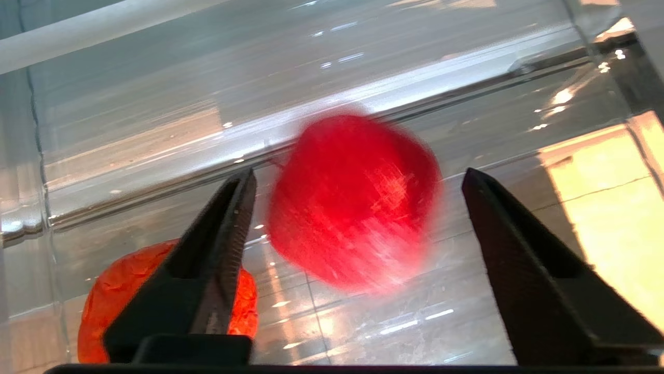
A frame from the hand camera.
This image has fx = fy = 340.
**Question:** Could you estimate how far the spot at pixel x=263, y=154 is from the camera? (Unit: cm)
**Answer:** 27.3

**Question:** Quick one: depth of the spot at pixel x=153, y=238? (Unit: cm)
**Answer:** 27.7

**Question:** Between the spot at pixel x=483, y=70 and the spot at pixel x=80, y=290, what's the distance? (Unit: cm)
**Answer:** 36.7

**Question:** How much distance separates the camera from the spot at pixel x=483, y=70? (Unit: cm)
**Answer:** 26.3

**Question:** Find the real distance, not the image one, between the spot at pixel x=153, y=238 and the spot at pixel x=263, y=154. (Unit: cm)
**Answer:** 11.5

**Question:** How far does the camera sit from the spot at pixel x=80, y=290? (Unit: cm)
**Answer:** 26.8

